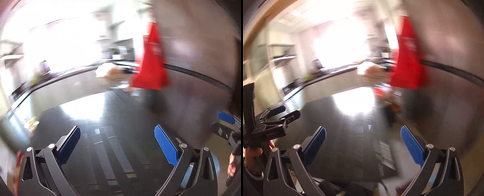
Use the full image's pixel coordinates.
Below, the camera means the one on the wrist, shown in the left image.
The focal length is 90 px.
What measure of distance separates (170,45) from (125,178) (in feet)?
3.162

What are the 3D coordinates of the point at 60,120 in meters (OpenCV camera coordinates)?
(-0.335, 0.110, 0.458)

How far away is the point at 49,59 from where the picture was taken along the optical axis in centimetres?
148.0

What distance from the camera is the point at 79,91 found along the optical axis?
1804mm

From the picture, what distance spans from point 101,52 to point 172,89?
6.553ft

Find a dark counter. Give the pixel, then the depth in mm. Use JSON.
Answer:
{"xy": [60, 75], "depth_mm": 1574}

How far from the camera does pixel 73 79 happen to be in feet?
5.387

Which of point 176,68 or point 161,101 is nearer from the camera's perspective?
point 176,68

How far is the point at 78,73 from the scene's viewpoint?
1653mm

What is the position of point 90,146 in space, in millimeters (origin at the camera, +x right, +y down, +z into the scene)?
(-105, 168, 307)

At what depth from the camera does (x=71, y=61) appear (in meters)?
1.887

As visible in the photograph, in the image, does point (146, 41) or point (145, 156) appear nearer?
point (145, 156)

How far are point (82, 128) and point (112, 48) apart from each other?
2139 mm

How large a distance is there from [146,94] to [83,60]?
5.821ft

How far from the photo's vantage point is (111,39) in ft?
6.817

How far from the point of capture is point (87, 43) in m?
1.882

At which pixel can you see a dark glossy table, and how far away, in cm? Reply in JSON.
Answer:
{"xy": [105, 114], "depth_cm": 47.0}

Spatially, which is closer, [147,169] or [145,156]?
[147,169]

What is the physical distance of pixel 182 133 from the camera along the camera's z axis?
2.611 ft
